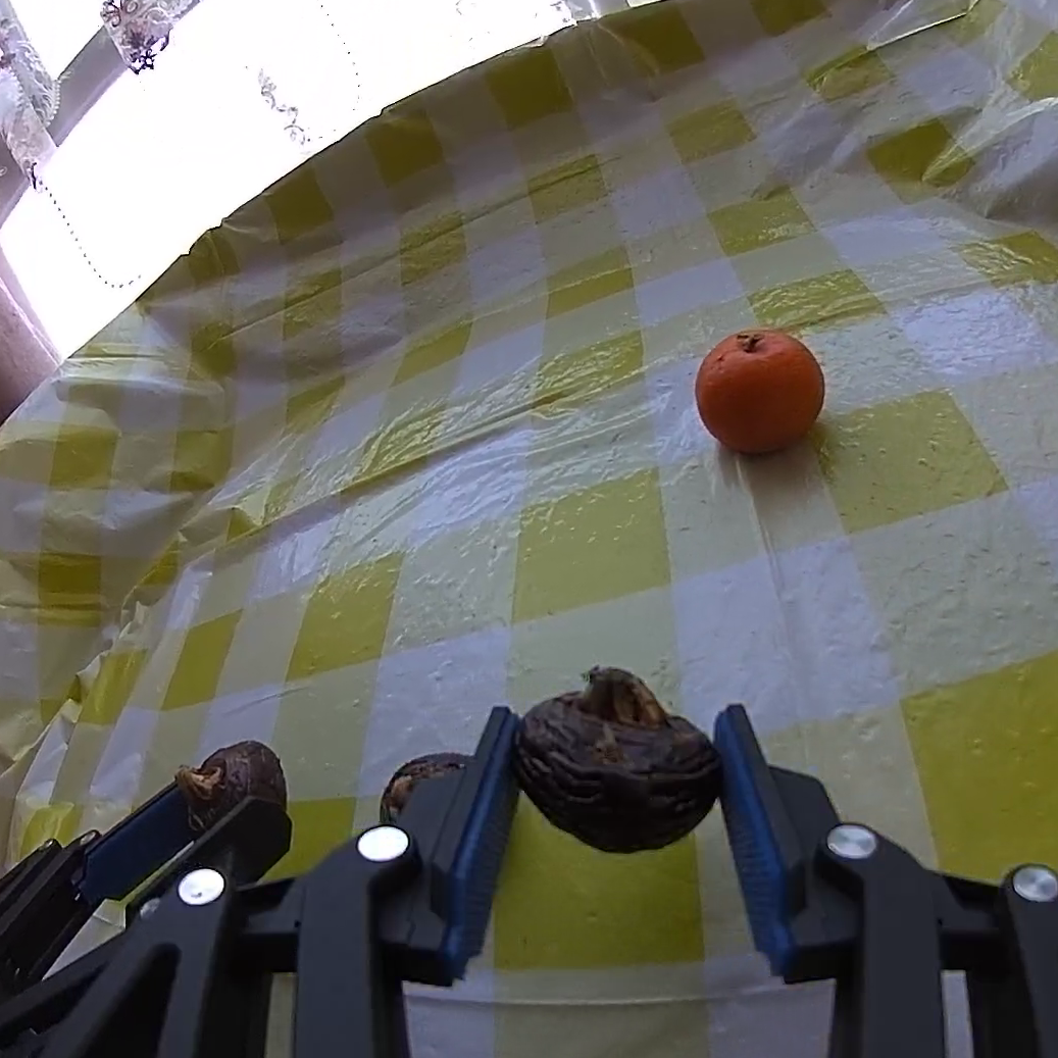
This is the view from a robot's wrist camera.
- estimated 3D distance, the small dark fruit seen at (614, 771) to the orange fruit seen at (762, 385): 14 centimeters
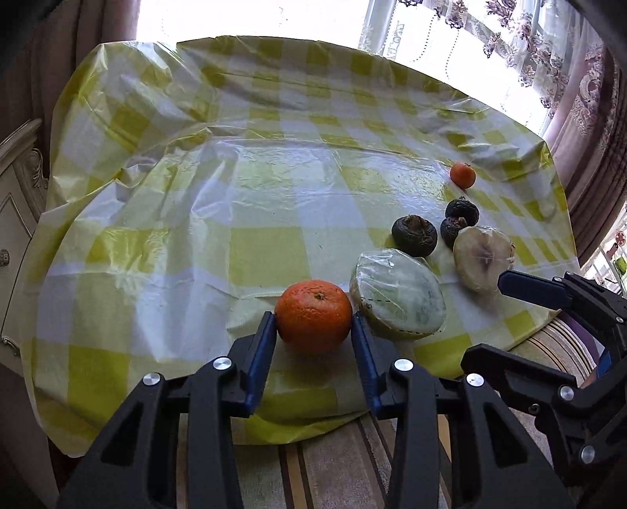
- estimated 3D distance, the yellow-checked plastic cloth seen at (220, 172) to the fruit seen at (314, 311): 19 centimeters
